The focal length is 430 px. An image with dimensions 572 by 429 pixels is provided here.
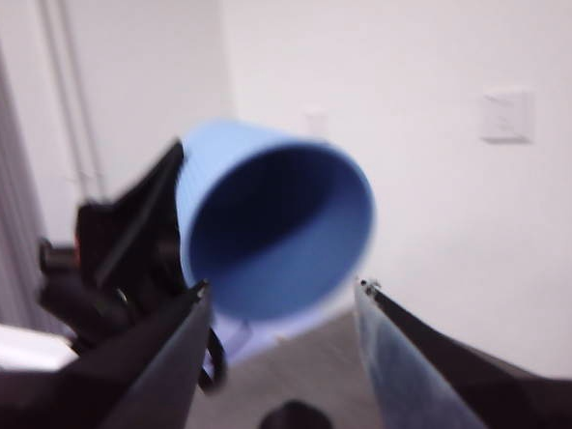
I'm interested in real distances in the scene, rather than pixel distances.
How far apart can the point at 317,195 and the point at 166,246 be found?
0.318 feet

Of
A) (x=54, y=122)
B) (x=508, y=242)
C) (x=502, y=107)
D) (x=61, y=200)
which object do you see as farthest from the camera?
(x=61, y=200)

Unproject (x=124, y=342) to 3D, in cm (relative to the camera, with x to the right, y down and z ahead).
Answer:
(-3.1, 2.4, 8.4)

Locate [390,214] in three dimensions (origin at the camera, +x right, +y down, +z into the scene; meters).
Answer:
(0.251, 0.001, 1.039)

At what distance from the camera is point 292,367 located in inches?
38.39

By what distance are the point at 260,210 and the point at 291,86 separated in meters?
1.006

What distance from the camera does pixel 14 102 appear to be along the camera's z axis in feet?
4.266

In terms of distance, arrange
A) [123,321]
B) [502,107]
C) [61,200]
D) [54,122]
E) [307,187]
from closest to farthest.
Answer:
[307,187] → [123,321] → [502,107] → [54,122] → [61,200]

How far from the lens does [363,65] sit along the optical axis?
99.3 cm

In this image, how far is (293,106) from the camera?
1.230 metres

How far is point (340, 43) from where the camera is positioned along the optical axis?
1.037m

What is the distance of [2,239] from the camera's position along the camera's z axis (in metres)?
1.462

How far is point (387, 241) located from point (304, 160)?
0.866m

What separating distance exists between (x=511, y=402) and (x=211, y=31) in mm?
1499

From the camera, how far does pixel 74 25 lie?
48.10 inches

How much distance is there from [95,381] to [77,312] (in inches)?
10.24

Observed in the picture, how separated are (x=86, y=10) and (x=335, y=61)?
2.386 feet

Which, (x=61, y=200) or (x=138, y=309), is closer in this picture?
(x=138, y=309)

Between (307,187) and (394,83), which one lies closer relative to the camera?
(307,187)

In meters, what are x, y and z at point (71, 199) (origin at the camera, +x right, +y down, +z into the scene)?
(-0.652, -0.046, 1.334)

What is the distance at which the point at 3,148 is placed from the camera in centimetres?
137.7

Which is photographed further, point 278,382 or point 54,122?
point 54,122

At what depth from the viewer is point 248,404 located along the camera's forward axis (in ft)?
2.890
